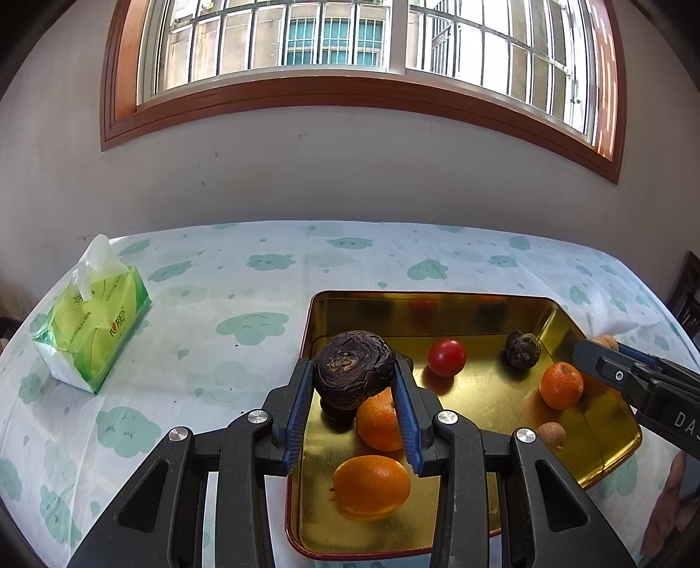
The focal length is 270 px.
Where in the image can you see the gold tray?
[613, 420]

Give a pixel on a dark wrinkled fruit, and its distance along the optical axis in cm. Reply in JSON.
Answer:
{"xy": [352, 374], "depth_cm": 10.6}

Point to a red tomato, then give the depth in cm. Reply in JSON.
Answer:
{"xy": [446, 356], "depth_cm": 18.8}

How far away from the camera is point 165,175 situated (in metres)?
0.47

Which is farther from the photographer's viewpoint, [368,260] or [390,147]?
[390,147]

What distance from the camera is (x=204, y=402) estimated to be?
0.17 meters

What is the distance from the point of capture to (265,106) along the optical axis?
420 mm

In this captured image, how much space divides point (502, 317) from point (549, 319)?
0.06 m

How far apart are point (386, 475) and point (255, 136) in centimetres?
58.6

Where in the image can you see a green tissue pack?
(94, 326)

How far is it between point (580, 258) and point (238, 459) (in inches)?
27.29

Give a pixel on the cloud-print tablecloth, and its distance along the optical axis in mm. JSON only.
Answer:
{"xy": [228, 280], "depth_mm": 297}

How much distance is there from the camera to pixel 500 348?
22.6cm

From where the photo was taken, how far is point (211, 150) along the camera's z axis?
463mm

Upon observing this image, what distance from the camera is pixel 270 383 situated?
0.19 metres

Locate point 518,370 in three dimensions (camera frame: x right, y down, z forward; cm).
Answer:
(15.1, 6.7, 20.4)

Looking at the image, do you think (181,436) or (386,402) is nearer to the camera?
(181,436)

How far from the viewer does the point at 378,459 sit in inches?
4.71

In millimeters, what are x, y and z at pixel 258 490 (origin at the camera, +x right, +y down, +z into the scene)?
(-23, 48, 51)

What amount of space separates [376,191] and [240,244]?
312 mm

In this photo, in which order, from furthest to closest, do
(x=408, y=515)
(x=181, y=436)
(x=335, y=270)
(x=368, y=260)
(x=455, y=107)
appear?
(x=455, y=107)
(x=368, y=260)
(x=335, y=270)
(x=408, y=515)
(x=181, y=436)

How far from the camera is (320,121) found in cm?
45.5
